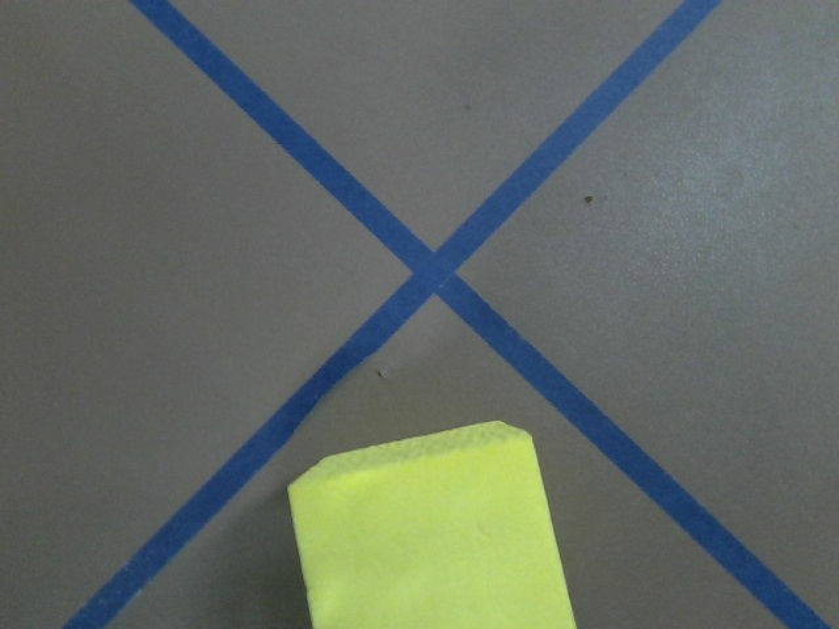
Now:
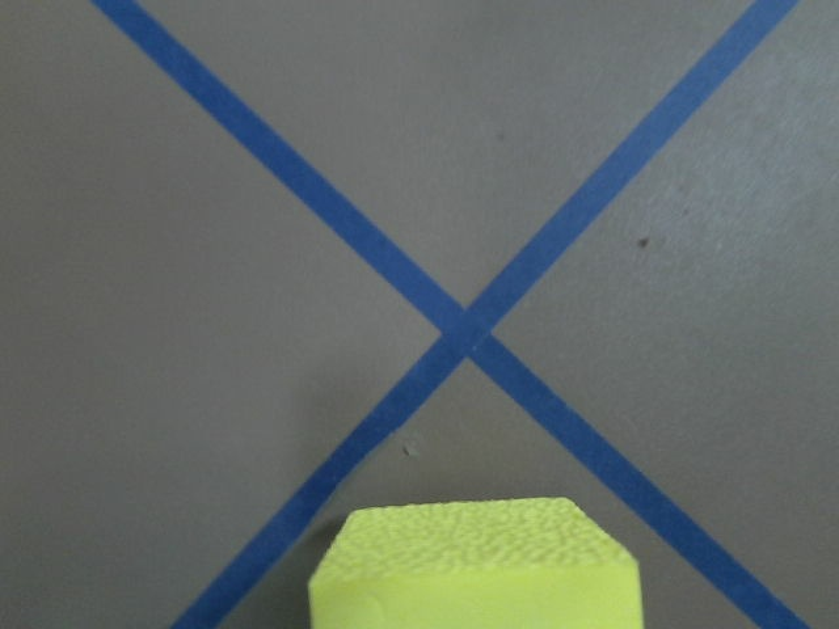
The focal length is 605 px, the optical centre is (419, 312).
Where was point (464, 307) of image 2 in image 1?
[433, 250]
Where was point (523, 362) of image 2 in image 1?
[483, 298]
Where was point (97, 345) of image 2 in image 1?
[110, 277]
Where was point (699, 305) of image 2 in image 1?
[635, 253]
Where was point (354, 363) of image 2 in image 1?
[336, 297]
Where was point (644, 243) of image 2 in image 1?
[589, 200]
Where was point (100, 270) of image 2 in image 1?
[115, 212]
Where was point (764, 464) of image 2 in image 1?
[691, 390]
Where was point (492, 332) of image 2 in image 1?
[456, 272]
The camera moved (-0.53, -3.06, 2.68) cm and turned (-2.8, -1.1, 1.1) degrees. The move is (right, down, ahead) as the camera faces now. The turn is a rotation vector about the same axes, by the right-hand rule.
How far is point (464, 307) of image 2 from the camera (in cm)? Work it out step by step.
Match in image 1: (433, 250)
Lens distortion: small
Corrected for the turn = (433, 250) rotated by (2.8, 1.1, -1.1) degrees = (443, 220)
Parallax in y = 220 - 307 = -87 px
Pixels from centre = 220 - 312 = -92 px
Depth = (focal length × move down - pixels from centre × move ahead) / parallax = (605 × (-3.06) - (-92) × 2.68) / (-87) = (-1851.3 - (-246.56)) / (-87) = -1604.74 / (-87) = 18.4 cm
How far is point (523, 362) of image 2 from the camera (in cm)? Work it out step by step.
Match in image 1: (483, 298)
Lens distortion: small
Corrected for the turn = (483, 298) rotated by (2.8, 1.1, -1.1) degrees = (494, 267)
Parallax in y = 267 - 362 = -95 px
Pixels from centre = 267 - 312 = -45 px
Depth = (focal length × move down - pixels from centre × move ahead) / parallax = (605 × (-3.06) - (-45) × 2.68) / (-95) = (-1851.3 - (-120.6)) / (-95) = -1730.7 / (-95) = 18.2 cm
